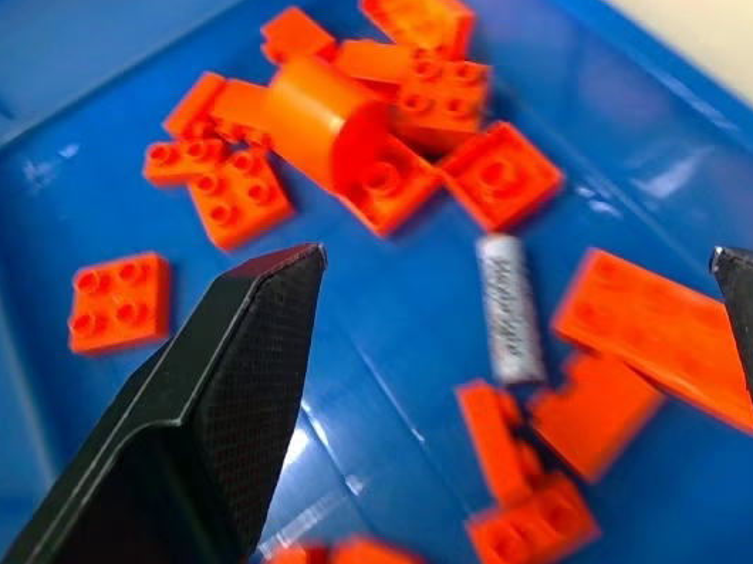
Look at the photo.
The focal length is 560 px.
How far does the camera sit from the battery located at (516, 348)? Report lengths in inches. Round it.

I'd say 7 in.

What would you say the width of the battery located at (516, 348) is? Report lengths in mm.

Somewhere near 16 mm.

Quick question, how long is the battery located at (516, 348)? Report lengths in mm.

47 mm.

